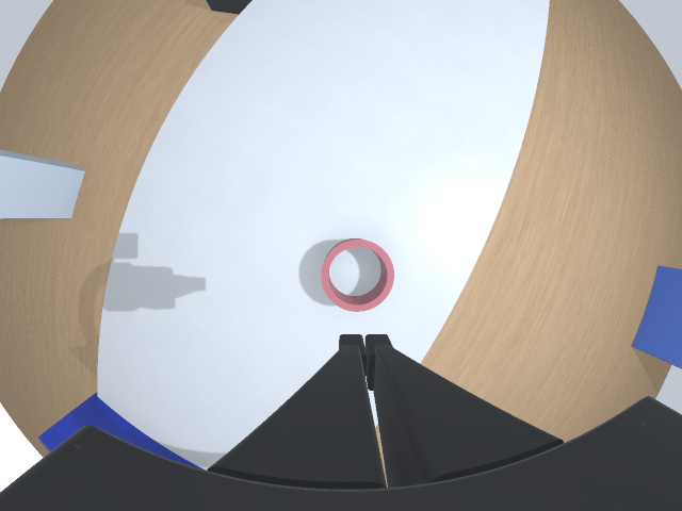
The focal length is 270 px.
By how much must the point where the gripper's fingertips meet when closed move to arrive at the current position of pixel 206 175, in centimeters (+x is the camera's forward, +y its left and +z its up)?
(25.1, 22.0, 16.9)

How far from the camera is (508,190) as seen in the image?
3.373ft

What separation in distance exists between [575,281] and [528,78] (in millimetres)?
1275

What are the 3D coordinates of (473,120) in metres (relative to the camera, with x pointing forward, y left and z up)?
(0.371, -0.221, 0.224)

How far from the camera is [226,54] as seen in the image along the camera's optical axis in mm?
349

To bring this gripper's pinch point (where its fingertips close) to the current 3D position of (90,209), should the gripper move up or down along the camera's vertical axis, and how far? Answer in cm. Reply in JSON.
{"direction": "up", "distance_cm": 29.3}

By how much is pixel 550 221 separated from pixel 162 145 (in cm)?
151.0

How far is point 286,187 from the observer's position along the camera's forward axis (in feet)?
1.232

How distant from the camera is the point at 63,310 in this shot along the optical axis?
1027 millimetres

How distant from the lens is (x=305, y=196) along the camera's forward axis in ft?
1.239

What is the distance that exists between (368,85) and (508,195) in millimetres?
978

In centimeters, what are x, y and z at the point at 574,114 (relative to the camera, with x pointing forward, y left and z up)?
(99.3, -137.2, 82.8)

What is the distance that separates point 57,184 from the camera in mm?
784

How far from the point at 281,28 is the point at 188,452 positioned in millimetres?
882

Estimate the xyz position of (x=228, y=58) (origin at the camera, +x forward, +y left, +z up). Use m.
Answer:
(0.350, 0.195, 0.343)

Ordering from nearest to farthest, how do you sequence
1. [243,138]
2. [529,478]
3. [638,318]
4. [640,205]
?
[529,478], [243,138], [640,205], [638,318]

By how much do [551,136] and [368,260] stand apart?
1.379 m

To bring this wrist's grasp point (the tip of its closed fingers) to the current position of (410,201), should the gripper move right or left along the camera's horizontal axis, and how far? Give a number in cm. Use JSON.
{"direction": "right", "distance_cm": 9.2}

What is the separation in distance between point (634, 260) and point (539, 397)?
1.225 m

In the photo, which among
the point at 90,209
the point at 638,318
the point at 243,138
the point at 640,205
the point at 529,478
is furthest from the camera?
the point at 638,318

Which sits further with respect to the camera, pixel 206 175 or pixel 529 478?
pixel 206 175

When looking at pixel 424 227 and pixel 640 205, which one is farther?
pixel 640 205

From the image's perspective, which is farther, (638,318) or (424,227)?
(638,318)

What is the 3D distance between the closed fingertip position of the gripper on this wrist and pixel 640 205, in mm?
2431

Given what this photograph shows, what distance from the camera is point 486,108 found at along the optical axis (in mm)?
369

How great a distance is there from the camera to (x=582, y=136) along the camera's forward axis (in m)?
1.007

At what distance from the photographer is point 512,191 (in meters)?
1.029
